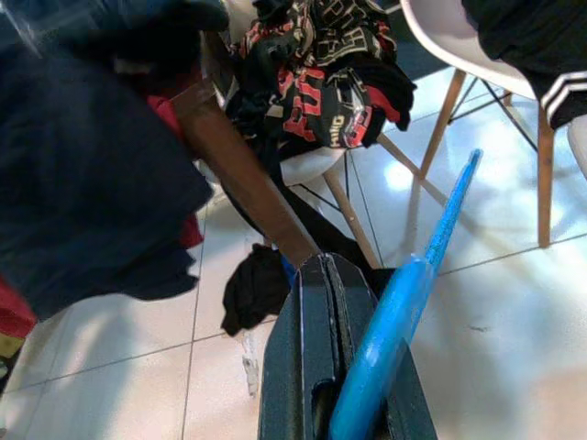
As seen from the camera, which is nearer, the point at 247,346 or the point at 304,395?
the point at 304,395

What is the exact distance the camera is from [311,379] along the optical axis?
0.06 metres

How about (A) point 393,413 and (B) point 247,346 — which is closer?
(A) point 393,413

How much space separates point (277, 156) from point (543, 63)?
0.39m

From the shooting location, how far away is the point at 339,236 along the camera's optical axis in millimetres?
840

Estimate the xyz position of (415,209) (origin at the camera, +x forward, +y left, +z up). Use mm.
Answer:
(927, -303, 16)

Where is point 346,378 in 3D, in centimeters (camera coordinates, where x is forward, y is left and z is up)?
(6.5, -0.9, -2.8)

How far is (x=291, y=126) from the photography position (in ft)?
2.05

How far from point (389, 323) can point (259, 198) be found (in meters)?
0.39

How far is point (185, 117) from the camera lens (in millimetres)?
335

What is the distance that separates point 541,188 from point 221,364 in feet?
2.65

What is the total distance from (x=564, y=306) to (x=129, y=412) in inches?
40.11

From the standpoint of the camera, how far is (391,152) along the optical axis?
98.6 cm

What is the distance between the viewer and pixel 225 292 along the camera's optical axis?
102.2cm

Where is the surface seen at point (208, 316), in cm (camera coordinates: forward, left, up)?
(101.6, 23.4, -27.6)

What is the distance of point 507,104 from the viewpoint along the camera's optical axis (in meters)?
0.98

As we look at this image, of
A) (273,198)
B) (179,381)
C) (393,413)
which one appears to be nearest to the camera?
(393,413)

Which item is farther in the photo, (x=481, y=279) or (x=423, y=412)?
(x=481, y=279)

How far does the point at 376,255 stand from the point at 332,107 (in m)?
0.42

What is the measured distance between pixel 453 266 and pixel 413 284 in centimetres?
83.4

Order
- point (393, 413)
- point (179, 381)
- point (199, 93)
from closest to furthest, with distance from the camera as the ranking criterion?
1. point (393, 413)
2. point (199, 93)
3. point (179, 381)

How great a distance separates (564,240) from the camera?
0.76 meters

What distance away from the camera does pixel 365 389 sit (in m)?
0.06
